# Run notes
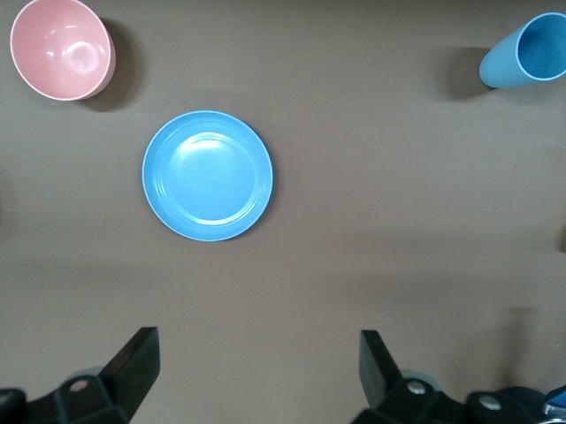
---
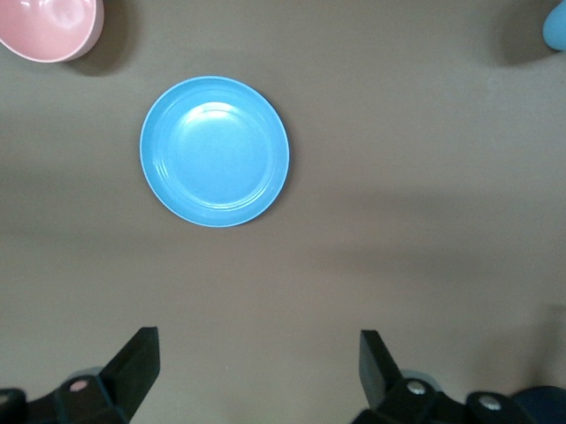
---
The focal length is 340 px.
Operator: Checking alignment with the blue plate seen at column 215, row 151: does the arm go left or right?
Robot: left
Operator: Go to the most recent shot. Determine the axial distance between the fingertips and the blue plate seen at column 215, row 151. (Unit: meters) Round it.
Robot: 0.32
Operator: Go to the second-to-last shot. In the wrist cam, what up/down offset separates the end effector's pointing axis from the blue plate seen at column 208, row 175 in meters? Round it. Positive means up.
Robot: 0.08
